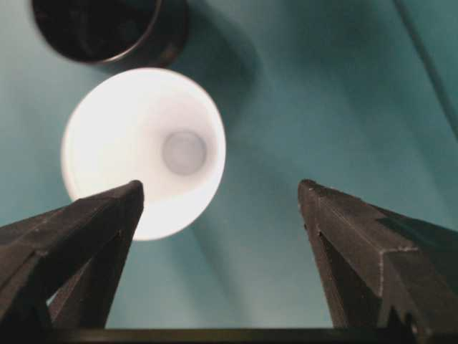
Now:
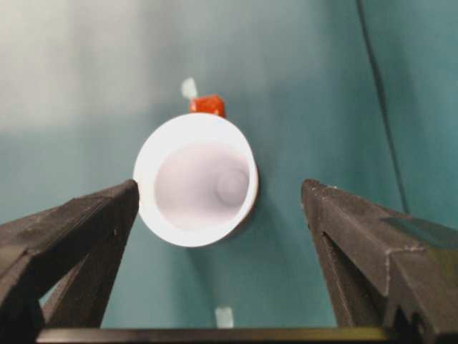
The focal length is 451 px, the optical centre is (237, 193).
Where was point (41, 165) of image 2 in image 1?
out of view
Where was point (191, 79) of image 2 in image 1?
out of view
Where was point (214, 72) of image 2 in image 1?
out of view
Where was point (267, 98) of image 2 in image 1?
out of view
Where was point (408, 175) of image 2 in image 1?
out of view
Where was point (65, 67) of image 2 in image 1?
out of view
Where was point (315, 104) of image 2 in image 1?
out of view
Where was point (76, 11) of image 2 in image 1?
out of view
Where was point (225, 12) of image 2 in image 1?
out of view
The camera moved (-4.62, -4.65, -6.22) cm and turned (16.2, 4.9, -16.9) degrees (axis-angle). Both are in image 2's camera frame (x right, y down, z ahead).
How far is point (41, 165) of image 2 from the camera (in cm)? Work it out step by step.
In image 1: out of view, so can't triangulate
Depth by eye: about 36.5 cm
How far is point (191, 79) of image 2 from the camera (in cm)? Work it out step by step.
In image 1: out of view, so can't triangulate
Depth by eye: about 37.3 cm
